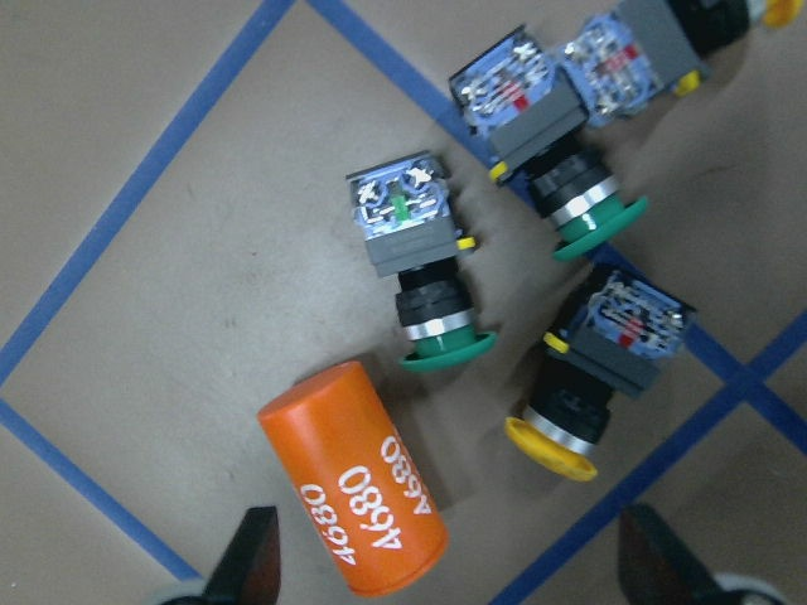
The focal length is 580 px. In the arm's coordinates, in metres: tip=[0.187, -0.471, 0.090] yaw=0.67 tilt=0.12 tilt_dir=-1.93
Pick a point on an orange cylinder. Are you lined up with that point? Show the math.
Orange cylinder: at (332, 434)
Going straight down, the gripper lands at: (457, 404)
Gap right in the image ~ -0.044 m
Gap up in the image ~ 0.002 m
Image right, in the arm's axes = (cos(yaw), sin(yaw)) = (cos(0.67), sin(0.67)) = (0.784, 0.621)
Image up, in the arm's axes = (-sin(yaw), cos(yaw)) = (-0.621, 0.784)
Move = gap right * image right + gap up * image up = -0.044 * (0.784, 0.621) + 0.002 * (-0.621, 0.784) = (-0.036, -0.026) m
Target = tip + move = (0.187, -0.471) + (-0.036, -0.026) = (0.151, -0.497) m
Distance to move = sqrt((-0.036)**2 + (-0.026)**2) = 0.044 m
Lined up (within 0.02 m)? 0.044 >= 0.02, so no
